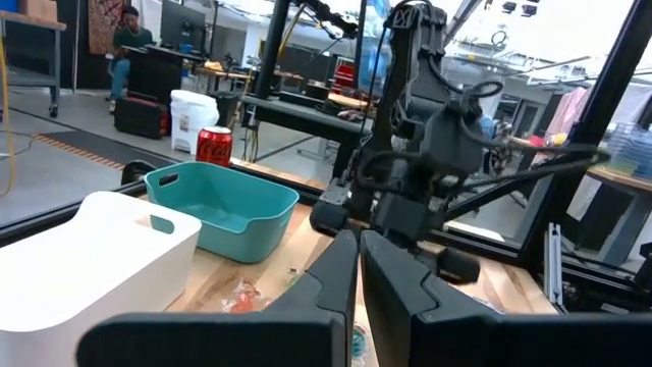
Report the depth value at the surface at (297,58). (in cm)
371.6
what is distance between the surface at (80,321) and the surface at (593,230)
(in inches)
163.6
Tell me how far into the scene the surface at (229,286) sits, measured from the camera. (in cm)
40.0
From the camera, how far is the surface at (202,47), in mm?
4222
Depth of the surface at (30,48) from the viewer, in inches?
137.0
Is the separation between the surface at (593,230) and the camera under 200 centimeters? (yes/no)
No.
